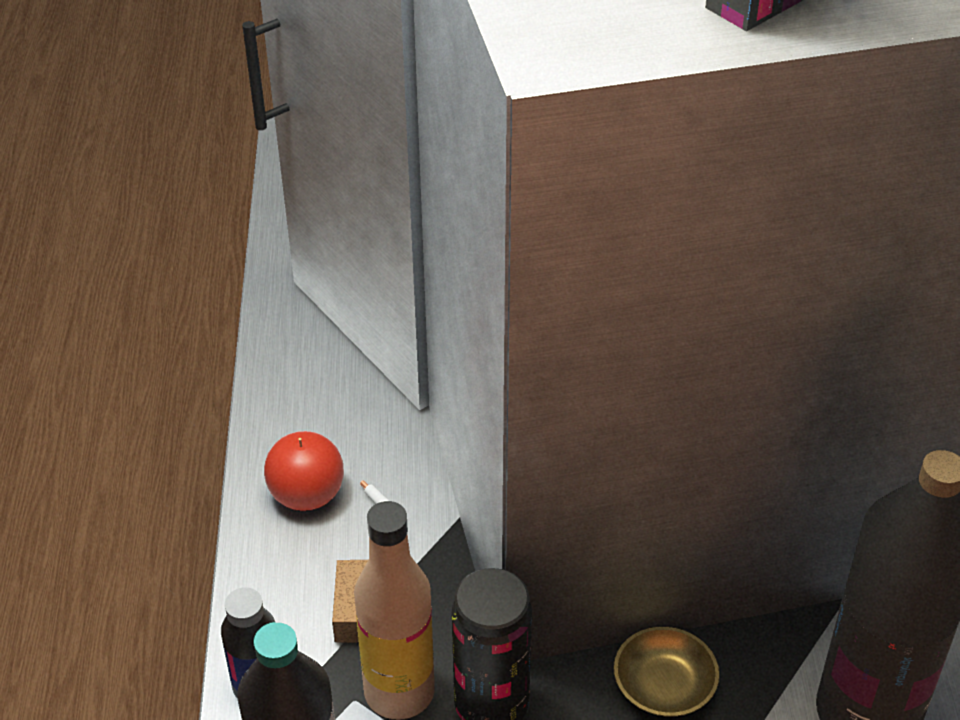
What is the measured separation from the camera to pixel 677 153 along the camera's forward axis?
996 mm

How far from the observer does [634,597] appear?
4.369 ft

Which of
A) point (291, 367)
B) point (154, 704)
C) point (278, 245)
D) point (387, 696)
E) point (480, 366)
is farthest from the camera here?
point (154, 704)

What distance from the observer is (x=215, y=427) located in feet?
9.058

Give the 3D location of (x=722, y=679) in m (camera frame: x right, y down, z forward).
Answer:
(0.206, 0.272, 1.349)

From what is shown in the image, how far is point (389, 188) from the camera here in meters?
1.397

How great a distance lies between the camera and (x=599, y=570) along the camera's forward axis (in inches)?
50.91

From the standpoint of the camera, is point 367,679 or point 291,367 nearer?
point 367,679

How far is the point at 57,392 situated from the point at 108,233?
430 mm

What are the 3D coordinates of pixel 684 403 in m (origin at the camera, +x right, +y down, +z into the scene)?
(0.151, 0.032, 1.169)

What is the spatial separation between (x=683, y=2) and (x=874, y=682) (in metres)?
0.556

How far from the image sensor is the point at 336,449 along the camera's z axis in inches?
57.79

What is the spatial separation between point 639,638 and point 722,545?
11.7 cm

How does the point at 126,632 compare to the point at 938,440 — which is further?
the point at 126,632

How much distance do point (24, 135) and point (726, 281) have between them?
2558mm

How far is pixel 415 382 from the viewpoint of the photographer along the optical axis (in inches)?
60.68

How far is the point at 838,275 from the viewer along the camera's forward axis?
110.9cm
